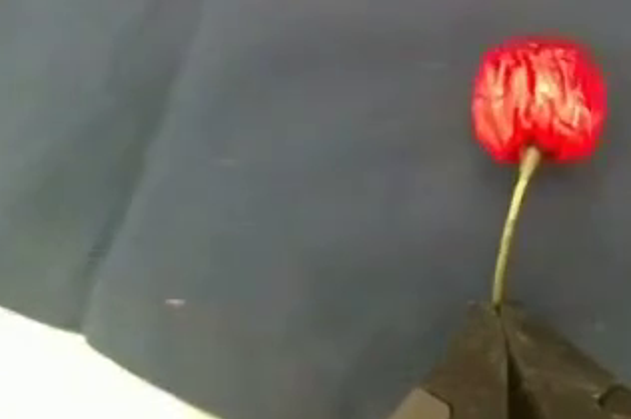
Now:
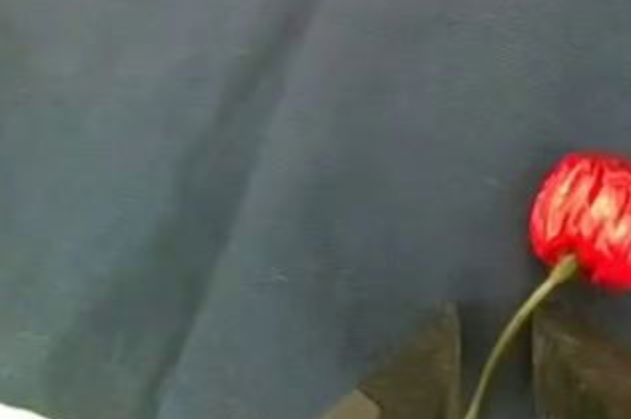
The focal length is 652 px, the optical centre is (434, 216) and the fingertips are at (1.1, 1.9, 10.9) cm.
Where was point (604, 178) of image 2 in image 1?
[534, 67]
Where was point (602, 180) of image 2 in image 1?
[533, 69]
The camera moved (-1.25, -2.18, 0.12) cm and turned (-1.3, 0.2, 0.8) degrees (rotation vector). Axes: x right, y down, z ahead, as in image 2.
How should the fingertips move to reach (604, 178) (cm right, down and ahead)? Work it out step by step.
Match in image 1: (534, 67)
Lens distortion: small
Corrected for the turn = (534, 67) rotated by (1.3, -0.2, -0.8) degrees = (530, 50)
Shift in y = 50 - 178 = -128 px
Pixels from centre = 50 - 216 = -166 px
Depth = (focal length × move down - pixels from centre × move ahead) / shift = (652 × (-2.18) - (-166) × 0.12) / (-128) = (-1421.36 - (-19.92)) / (-128) = -1401.44 / (-128) = 10.9 cm
Right of the camera = (x - centre x) × depth / focal length = (604 - 434) × 10.9 / 652 = 2.8 cm
Down from the camera = (y - centre y) × depth / focal length = (178 - 216) × 10.9 / 652 = -0.6 cm
Offset = (right, down, depth) - fingertips = (2.8, -0.6, 10.9) - (1.1, 1.9, 10.9) = (1.7, -2.5, 0.0) cm
Between the fingers? no
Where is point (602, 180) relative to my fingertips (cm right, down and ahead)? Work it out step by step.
Match in image 1: (533, 69)
Lens distortion: small
Corrected for the turn = (533, 69) rotated by (1.3, -0.2, -0.8) degrees = (529, 52)
Shift in y = 52 - 180 = -128 px
Pixels from centre = 52 - 216 = -164 px
Depth = (focal length × move down - pixels from centre × move ahead) / shift = (652 × (-2.18) - (-164) × 0.12) / (-128) = (-1421.36 - (-19.68)) / (-128) = -1401.68 / (-128) = 11.0 cm
Right of the camera = (x - centre x) × depth / focal length = (602 - 434) × 11.0 / 652 = 2.8 cm
Down from the camera = (y - centre y) × depth / focal length = (180 - 216) × 11.0 / 652 = -0.6 cm
Offset = (right, down, depth) - fingertips = (2.8, -0.6, 11.0) - (1.1, 1.9, 10.9) = (1.7, -2.5, 0.1) cm
Between the fingers? no
